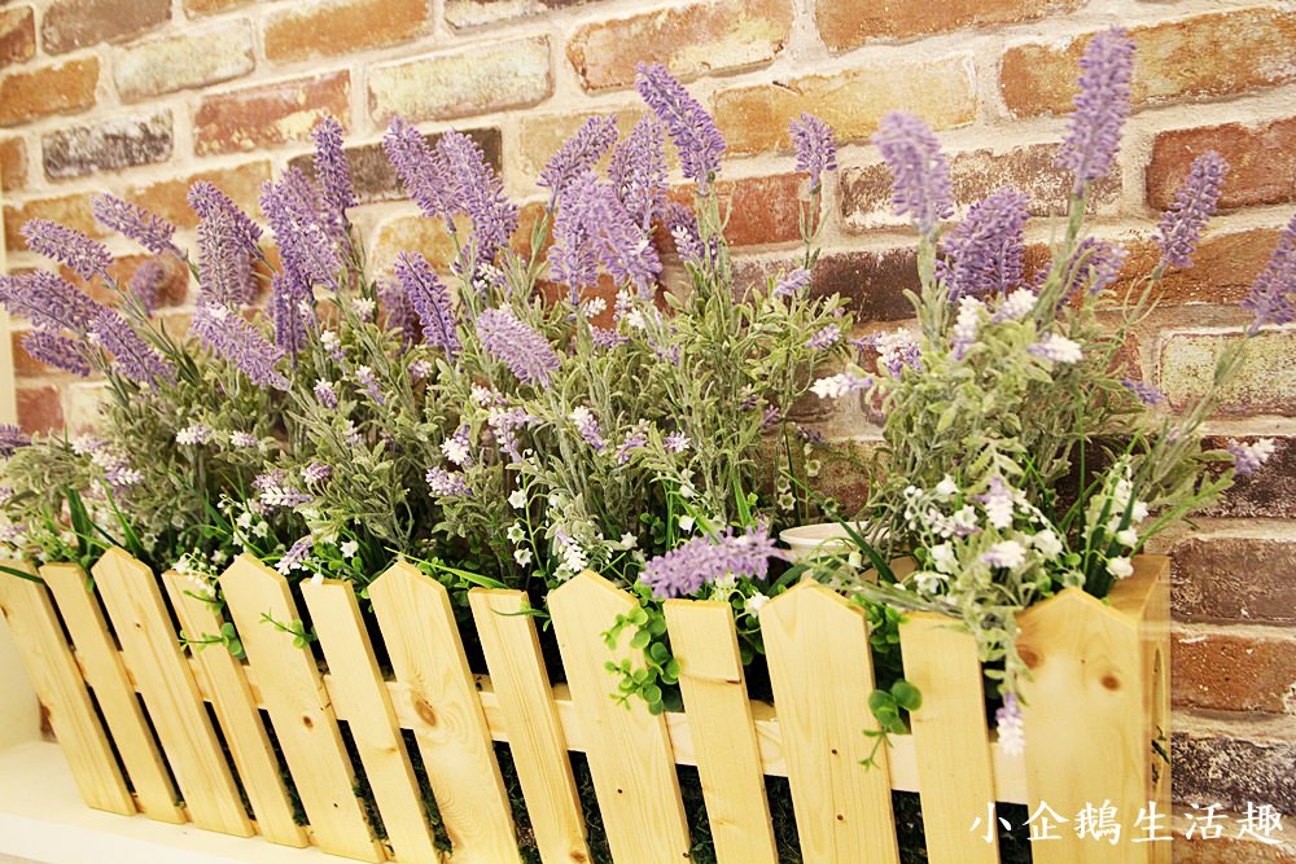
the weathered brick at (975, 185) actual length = 16.3cm
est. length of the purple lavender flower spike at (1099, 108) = 8.0cm
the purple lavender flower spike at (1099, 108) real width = 2.5cm
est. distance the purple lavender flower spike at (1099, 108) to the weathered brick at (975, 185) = 16.9cm
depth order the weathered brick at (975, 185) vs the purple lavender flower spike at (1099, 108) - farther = The weathered brick
